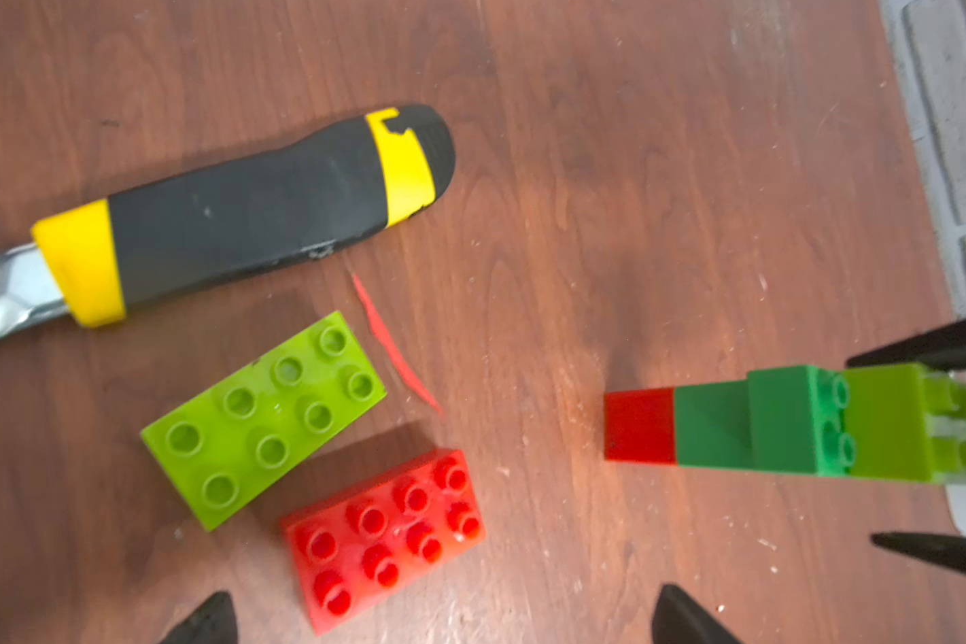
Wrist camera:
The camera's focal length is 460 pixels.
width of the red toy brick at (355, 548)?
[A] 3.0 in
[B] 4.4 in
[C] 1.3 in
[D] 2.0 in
C
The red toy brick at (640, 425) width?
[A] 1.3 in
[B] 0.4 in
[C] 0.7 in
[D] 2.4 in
A
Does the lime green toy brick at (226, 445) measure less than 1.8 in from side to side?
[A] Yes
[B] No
A
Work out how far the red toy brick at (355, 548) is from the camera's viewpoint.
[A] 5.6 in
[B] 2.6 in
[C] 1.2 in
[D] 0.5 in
A
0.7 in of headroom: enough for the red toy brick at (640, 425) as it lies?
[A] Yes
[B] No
B
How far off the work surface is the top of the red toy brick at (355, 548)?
0.9 in
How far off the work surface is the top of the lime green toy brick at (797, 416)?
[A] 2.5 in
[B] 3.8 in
B
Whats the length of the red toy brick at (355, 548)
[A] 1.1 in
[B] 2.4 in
B
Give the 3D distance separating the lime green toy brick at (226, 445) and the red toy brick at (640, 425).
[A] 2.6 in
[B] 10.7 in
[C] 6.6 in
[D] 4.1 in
C
